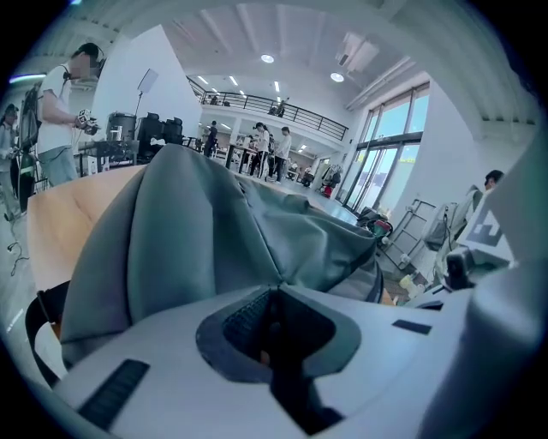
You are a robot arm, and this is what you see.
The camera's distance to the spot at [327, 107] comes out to 457 centimeters.
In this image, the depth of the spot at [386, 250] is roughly 186 centimeters.
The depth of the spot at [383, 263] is 155 centimeters.
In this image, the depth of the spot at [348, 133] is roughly 475 centimeters.
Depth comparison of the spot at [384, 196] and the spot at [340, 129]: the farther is the spot at [340, 129].
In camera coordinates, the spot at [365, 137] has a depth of 403 centimeters.
